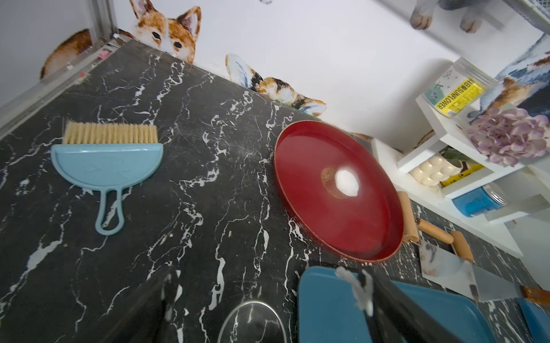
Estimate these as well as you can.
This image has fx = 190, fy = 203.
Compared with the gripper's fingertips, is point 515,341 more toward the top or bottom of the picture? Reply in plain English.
Point 515,341 is nearer the bottom of the picture than the gripper's fingertips.
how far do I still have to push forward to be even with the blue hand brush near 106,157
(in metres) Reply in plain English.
Still 0.167 m.
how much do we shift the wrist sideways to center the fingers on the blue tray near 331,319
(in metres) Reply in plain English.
0.081 m to the right, approximately.
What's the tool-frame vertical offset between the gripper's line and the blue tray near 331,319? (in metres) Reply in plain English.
0.192 m down.
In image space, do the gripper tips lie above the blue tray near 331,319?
Yes.
